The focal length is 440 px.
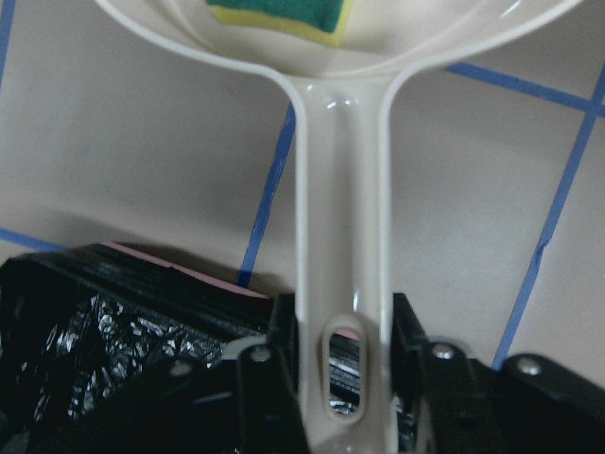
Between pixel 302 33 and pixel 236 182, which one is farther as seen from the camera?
pixel 236 182

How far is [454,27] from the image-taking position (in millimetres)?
183

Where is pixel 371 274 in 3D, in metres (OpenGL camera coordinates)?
(0.020, -0.017, -0.148)

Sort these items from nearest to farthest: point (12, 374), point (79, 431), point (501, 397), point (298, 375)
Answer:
point (79, 431)
point (501, 397)
point (298, 375)
point (12, 374)

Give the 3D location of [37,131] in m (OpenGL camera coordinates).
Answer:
(-0.219, 0.074, -0.354)

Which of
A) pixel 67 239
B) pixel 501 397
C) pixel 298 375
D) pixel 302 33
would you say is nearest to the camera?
pixel 501 397

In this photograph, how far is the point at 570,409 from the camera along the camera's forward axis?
0.091 meters

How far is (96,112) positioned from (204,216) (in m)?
0.118

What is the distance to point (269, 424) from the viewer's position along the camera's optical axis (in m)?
0.084

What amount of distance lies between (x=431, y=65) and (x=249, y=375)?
0.373ft

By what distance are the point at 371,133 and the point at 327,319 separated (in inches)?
2.54

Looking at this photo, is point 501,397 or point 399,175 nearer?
point 501,397

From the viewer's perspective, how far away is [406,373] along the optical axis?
4.74 inches

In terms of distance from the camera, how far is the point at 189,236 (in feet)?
1.213

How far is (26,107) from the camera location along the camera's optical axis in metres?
0.351

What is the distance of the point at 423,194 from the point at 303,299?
0.826 feet

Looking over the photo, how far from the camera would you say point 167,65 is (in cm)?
34.8

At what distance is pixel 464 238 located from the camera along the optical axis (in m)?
0.376

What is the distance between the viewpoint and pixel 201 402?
10.0 cm

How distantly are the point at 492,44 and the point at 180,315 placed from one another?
25.7 cm

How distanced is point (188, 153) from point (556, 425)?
32.2cm

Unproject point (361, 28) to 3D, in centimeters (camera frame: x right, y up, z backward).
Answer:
(2.2, 8.2, -18.4)

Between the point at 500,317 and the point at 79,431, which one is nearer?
the point at 79,431
